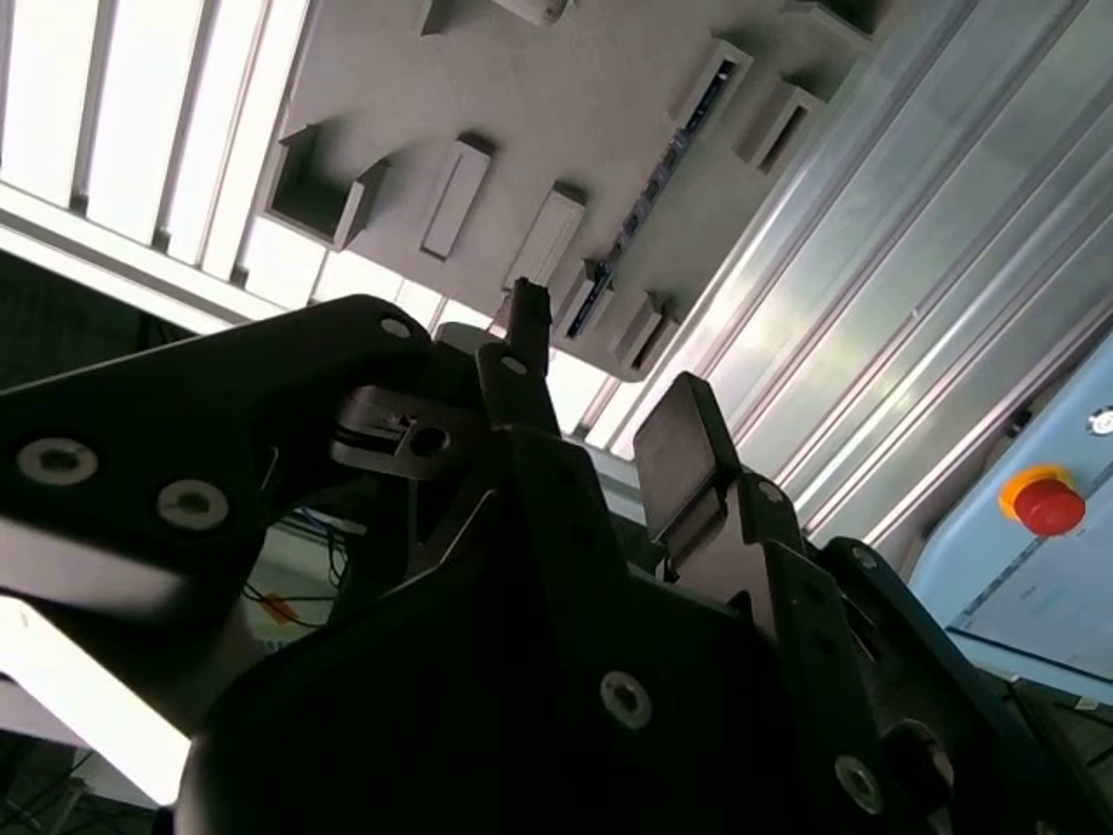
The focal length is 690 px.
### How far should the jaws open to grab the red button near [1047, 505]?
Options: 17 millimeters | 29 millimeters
29 millimeters

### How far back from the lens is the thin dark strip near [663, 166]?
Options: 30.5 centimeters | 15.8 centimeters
30.5 centimeters

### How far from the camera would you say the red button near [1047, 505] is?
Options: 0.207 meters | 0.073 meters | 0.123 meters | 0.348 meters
0.348 meters

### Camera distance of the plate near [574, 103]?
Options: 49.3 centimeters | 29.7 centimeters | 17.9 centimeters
29.7 centimeters

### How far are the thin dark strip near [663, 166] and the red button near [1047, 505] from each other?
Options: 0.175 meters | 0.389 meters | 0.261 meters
0.261 meters

